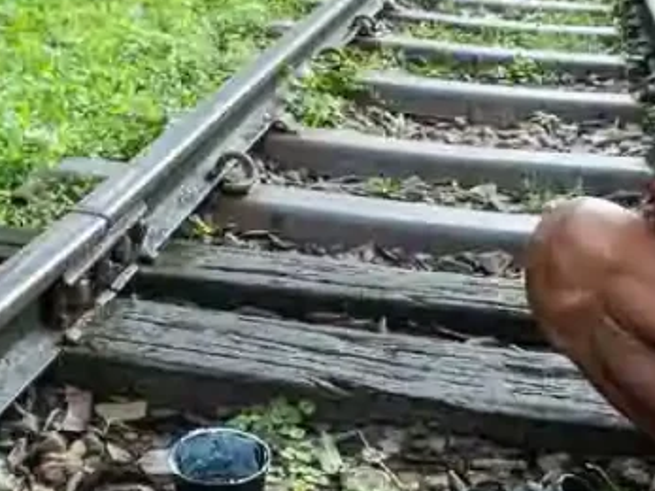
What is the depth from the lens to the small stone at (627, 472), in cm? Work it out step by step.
Opposite edges: (610, 474), (651, 474)
Real size parallel to the image plane ~ 7.3 cm
Size in the image = 651 - 610 = 41 px
Focal length ~ 1520 px
Depth = focal length * real size / size in the image = 1520 * 7.3 / 41 = 270.6 cm
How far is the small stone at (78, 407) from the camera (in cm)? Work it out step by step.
Opposite edges: (80, 388), (75, 434)
Real size parallel to the image plane ~ 8.1 cm
Size in the image = sqrt((80 - 75)**2 + (434 - 388)**2) = 46 px
Depth = focal length * real size / size in the image = 1520 * 8.1 / 46 = 267.7 cm
